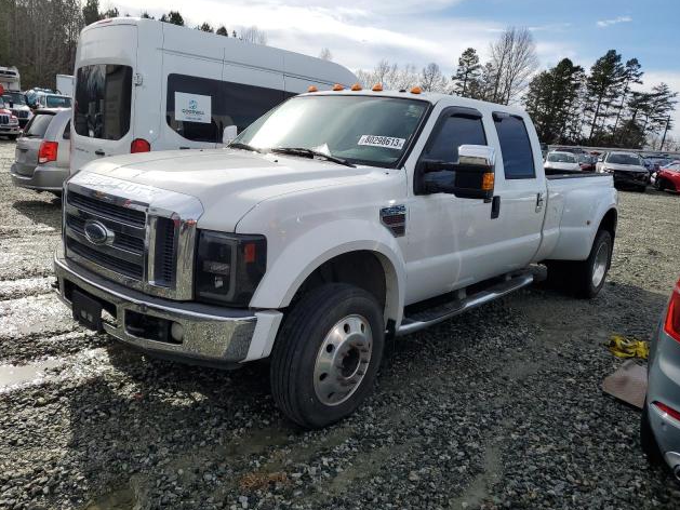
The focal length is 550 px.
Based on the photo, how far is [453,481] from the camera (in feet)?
8.91

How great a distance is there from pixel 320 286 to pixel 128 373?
4.94ft

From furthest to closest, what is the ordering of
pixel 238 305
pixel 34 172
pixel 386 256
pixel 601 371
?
pixel 34 172
pixel 601 371
pixel 386 256
pixel 238 305

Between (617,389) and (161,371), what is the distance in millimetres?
3169

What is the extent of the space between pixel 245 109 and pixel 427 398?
604 centimetres

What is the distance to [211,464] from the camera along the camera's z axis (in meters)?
2.69

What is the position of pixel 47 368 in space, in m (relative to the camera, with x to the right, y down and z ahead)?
(-1.88, 0.73, 3.51)

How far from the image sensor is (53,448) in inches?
106

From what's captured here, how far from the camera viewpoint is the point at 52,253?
6.29 meters

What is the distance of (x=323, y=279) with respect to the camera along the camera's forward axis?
3310 millimetres

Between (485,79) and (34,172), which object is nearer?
(34,172)

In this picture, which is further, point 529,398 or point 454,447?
point 529,398

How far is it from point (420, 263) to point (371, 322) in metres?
0.67

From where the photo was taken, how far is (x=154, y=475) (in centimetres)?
256

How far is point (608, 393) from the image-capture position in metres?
3.82

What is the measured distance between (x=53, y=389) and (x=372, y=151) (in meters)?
2.45

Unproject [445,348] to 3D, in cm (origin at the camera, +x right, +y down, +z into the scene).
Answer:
(85, 75, 441)

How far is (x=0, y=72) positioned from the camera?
34.8 meters

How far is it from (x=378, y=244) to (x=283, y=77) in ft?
21.3

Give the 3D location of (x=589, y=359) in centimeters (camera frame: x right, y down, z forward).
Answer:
(203, 85, 445)

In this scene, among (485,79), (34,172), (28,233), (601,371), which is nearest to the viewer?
(601,371)

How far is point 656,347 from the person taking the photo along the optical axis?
2.54m

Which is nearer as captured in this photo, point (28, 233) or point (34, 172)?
point (28, 233)
